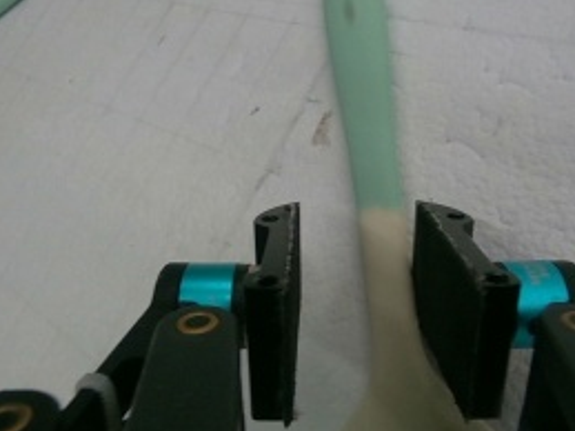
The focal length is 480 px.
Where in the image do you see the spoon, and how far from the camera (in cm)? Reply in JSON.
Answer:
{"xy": [378, 294], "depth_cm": 10.3}

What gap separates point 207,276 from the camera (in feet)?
0.27

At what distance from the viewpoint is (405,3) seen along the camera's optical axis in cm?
13.8

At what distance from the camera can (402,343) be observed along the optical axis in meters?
0.09

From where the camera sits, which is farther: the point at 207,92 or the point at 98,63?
the point at 98,63

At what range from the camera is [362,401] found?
9.9 cm

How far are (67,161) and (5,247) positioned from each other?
0.04 meters

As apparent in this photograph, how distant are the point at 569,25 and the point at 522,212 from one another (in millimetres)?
50

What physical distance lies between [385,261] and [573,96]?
0.06 metres

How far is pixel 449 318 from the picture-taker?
0.255 feet

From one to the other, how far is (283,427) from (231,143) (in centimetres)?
8.1

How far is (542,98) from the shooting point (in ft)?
0.36

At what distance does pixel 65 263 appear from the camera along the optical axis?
6.28 inches

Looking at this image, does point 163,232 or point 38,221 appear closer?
point 163,232

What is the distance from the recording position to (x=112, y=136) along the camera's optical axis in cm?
17.3

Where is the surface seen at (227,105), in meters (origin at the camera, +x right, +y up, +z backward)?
(-0.019, 0.035, -0.154)

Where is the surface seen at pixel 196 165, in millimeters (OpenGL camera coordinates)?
(-28, 15, -150)

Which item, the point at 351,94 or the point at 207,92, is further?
the point at 207,92
